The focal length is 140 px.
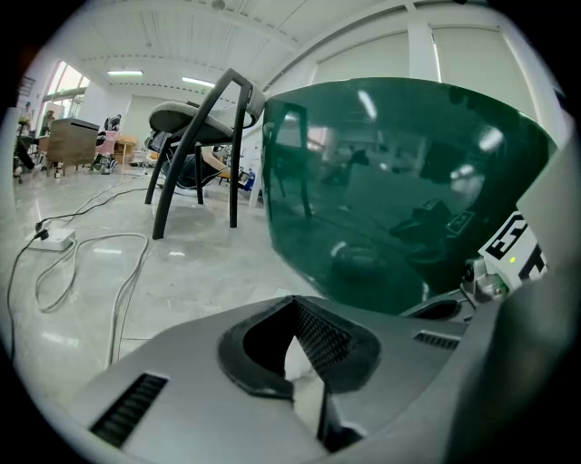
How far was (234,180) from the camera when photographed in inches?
20.54

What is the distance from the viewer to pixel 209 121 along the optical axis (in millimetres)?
344

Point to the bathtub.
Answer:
(389,181)

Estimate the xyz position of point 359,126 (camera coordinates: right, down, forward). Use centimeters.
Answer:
(14.9, -22.9, 23.8)

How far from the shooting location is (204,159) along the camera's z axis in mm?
929

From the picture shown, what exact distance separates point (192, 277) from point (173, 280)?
0.043 metres

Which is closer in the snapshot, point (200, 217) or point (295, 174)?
point (295, 174)

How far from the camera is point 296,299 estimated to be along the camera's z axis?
0.337ft

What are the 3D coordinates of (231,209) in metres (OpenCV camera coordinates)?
(-0.267, -0.094, 0.580)

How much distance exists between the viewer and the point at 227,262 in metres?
0.380

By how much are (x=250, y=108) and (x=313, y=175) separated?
0.397m

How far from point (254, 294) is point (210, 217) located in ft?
1.799

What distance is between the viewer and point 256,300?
0.938 ft

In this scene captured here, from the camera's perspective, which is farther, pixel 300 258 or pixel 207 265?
pixel 300 258

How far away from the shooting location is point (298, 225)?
0.415 meters

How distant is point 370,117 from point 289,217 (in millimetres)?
342

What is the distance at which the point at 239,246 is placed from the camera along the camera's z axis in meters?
0.486
